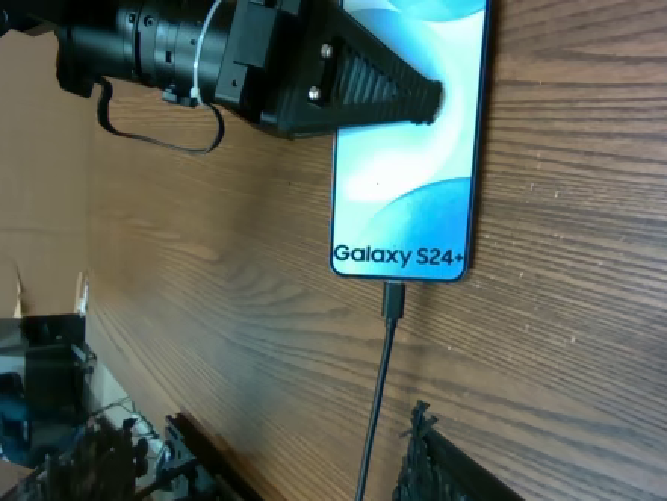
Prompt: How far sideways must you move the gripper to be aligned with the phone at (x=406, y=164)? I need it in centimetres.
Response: 7.1 centimetres right or so.

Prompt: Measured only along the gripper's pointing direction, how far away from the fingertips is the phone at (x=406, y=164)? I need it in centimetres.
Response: 19.5 centimetres forward.

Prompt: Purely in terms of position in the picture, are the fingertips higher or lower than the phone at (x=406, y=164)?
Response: In the picture, the fingertips appear lower than the phone at (x=406, y=164).

